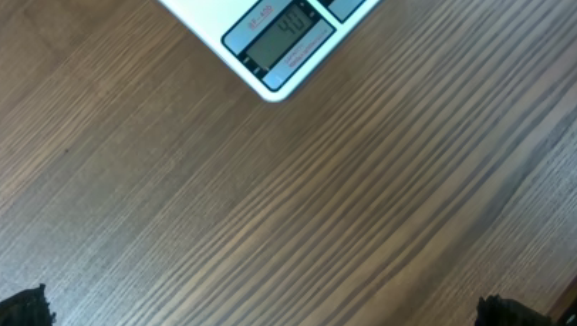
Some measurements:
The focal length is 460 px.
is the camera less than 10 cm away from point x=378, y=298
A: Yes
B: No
B

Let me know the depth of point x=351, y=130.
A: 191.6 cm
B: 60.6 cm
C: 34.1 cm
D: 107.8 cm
C

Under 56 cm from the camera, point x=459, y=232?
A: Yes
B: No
A

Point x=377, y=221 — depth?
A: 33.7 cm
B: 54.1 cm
A

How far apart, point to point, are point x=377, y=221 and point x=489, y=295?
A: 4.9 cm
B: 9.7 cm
B

